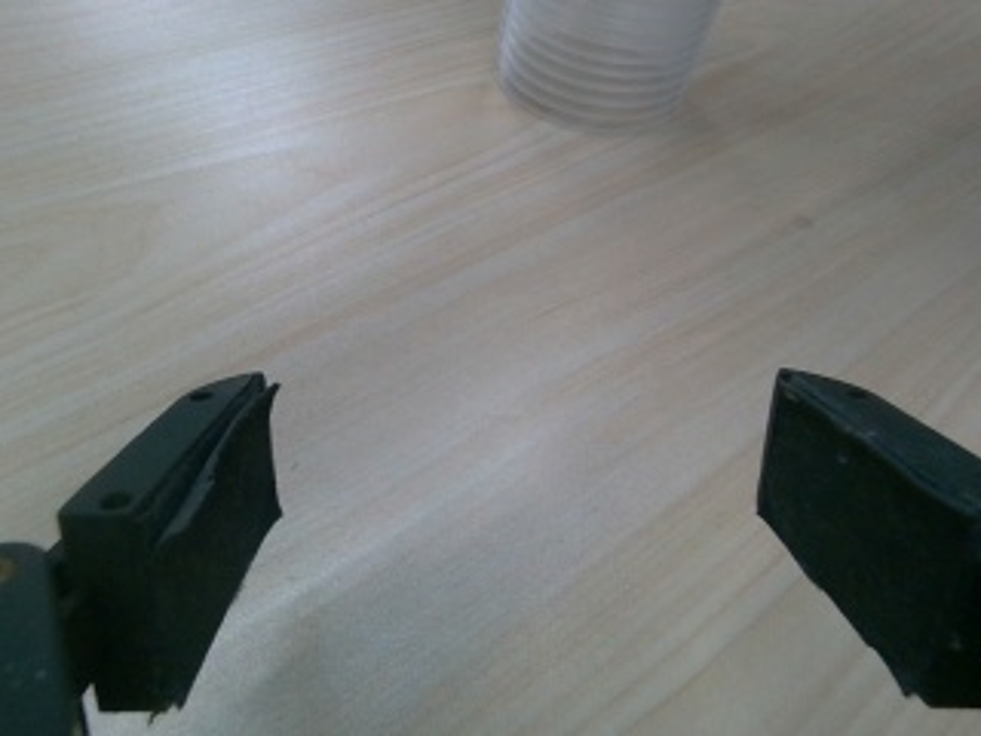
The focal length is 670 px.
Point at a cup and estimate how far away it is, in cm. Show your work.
Position in the image: (596, 53)
Edge pixels: (501, 64), (694, 64)
Span in the image = 694 - 501 = 193 px
Real span ≈ 6.6 cm
Distance = focal length × real span / span in the image = 670 × 6.6 / 193 = 22.9 cm
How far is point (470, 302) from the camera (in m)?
0.179
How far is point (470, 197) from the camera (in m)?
0.204
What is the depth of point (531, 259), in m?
0.191
